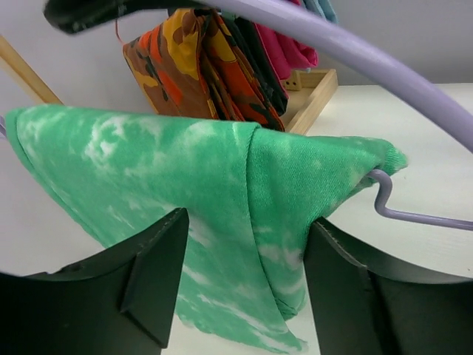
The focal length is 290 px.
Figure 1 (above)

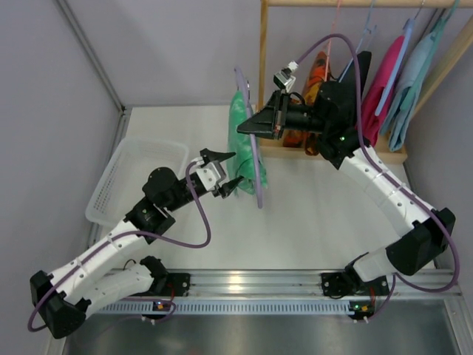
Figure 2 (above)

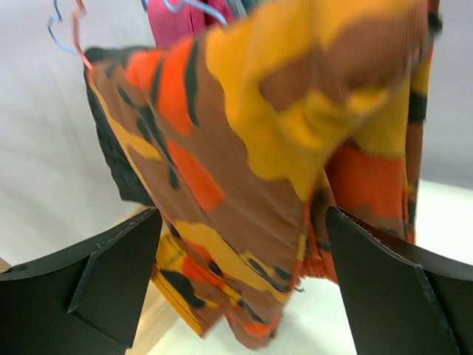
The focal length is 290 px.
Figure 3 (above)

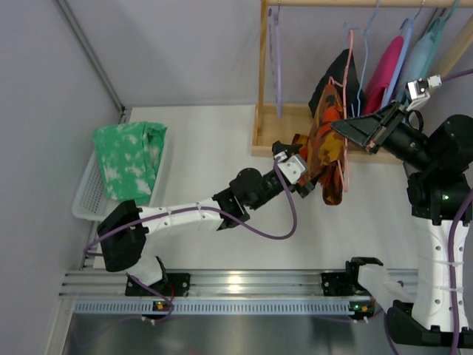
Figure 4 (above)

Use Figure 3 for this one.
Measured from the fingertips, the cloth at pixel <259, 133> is 0.048 meters away.
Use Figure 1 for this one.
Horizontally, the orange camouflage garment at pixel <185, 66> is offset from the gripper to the left.
